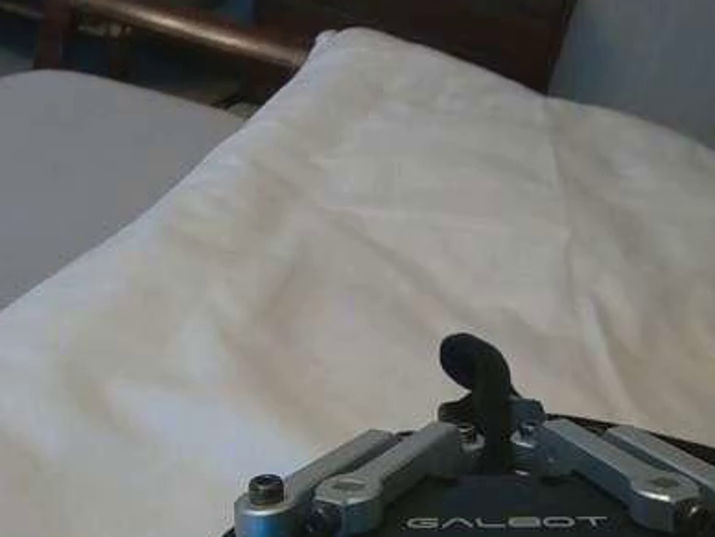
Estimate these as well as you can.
Input: What depth would a depth sensor at the camera report for the point at x=297, y=52?
(A) 195.5 in
(B) 51.2 in
(C) 100.0 in
Output: B
Input: What depth would a depth sensor at the camera report for the point at x=387, y=190?
(A) 34.3 in
(B) 23.4 in
(C) 16.0 in
Output: B
Input: What depth would a depth sensor at the camera report for the point at x=382, y=309?
(A) 32.3 in
(B) 64.8 in
(C) 16.1 in
Output: C
Input: What depth would a depth sensor at the camera report for the point at x=496, y=257?
(A) 10.0 in
(B) 19.8 in
Output: B
Input: What depth would a depth sensor at the camera report for the point at x=435, y=250?
(A) 19.8 in
(B) 32.2 in
Output: A
Input: What depth would a depth sensor at the camera report for the point at x=140, y=484?
(A) 10.3 in
(B) 5.5 in
Output: A
Input: Find the distance between the point at x=24, y=104 and the camera.
(A) 75.8 in
(B) 42.7 in
Output: B
